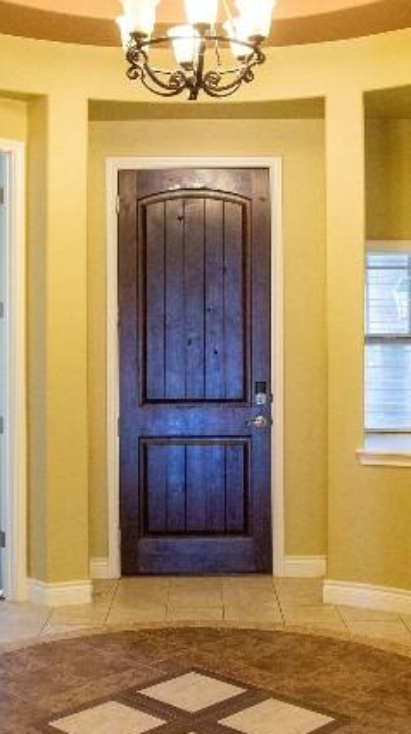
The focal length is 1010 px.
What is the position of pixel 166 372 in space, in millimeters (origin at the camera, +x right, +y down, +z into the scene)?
(-212, 26, 5526)

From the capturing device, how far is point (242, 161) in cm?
545

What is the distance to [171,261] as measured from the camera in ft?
18.0

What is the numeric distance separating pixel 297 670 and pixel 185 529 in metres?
1.53

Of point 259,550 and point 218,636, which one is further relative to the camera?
point 259,550

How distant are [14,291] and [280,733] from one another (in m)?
2.55

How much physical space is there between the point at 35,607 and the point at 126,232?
1.99m

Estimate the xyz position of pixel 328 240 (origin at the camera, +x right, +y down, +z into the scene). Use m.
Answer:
(0.61, -0.63, 5.02)

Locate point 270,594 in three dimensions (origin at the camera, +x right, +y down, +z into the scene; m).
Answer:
(0.33, 1.16, 5.27)

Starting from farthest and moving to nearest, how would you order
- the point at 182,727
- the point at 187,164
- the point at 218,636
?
the point at 187,164, the point at 218,636, the point at 182,727

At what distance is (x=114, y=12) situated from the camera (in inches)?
179

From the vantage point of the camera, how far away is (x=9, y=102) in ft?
16.4

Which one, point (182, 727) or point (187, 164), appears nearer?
point (182, 727)

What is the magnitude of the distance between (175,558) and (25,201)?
2.08 m

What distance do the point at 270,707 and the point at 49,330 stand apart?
2.14 meters

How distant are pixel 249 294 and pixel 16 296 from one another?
126 centimetres

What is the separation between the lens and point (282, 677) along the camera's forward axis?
4.11m

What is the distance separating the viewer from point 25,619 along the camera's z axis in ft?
16.0

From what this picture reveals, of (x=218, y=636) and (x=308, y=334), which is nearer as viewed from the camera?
(x=218, y=636)

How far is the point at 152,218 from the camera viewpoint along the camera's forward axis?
5.46 m

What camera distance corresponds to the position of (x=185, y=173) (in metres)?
5.44

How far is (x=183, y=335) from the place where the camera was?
5.51m

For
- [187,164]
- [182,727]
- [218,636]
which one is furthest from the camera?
[187,164]
